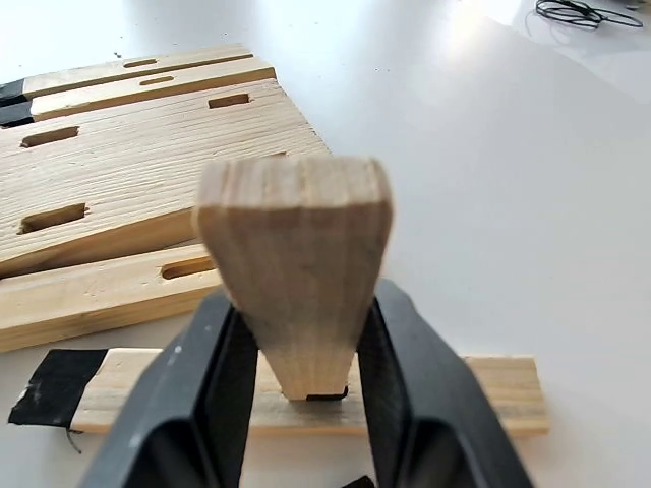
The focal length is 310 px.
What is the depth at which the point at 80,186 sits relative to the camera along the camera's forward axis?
18.4cm

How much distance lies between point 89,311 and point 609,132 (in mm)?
418

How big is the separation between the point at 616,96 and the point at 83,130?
1.591 ft

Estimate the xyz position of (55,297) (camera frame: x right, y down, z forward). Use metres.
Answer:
(-0.126, 0.017, 0.150)

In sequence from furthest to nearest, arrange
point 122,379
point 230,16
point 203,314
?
point 230,16 > point 122,379 > point 203,314

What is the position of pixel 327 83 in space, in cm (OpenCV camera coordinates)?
(1.2, -17.7, 30.6)

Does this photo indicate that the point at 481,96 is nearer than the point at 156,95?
No

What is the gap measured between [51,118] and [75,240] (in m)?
0.139

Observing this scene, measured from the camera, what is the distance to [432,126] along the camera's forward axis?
0.894 ft

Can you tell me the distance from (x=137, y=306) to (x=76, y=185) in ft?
0.305

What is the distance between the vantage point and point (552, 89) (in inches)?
12.20

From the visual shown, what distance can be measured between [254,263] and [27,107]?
0.997 feet

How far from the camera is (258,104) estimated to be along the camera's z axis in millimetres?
241

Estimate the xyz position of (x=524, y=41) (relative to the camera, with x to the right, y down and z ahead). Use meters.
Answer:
(0.252, -0.266, 0.369)

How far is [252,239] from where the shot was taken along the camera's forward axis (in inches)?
2.21

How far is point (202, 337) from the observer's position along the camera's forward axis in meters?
0.064

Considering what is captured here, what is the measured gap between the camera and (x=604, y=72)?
1.099 ft

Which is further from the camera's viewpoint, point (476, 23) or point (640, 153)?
point (476, 23)

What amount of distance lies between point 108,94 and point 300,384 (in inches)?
10.84

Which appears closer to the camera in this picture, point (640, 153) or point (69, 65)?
point (640, 153)

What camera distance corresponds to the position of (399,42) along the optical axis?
0.358m

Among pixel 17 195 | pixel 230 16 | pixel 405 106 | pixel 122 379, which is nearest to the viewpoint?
pixel 122 379

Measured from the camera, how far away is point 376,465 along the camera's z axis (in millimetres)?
71
